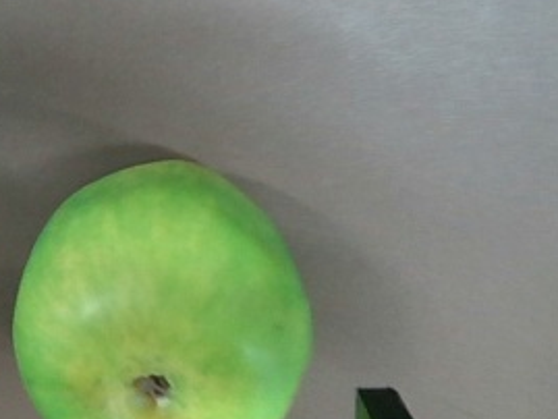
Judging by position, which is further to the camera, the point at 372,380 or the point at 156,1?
the point at 372,380

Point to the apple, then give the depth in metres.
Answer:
[162, 322], 0.184 metres

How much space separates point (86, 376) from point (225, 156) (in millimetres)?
81

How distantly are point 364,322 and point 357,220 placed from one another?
0.105ft

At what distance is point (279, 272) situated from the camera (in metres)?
0.203

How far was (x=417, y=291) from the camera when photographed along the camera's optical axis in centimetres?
25.3

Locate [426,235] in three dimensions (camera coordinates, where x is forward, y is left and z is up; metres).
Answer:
(0.249, -0.043, -0.007)

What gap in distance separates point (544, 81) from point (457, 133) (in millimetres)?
28

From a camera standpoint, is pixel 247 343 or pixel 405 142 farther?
pixel 405 142

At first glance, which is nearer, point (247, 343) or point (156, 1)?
point (247, 343)

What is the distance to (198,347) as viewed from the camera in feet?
0.608

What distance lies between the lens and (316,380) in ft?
0.850

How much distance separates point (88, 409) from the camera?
0.620ft

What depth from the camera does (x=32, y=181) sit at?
0.783 ft

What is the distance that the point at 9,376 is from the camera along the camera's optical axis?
254mm

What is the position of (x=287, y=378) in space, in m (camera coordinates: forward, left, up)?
(0.199, -0.001, -0.040)

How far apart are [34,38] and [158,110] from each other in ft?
0.141

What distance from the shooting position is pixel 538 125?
0.793 feet
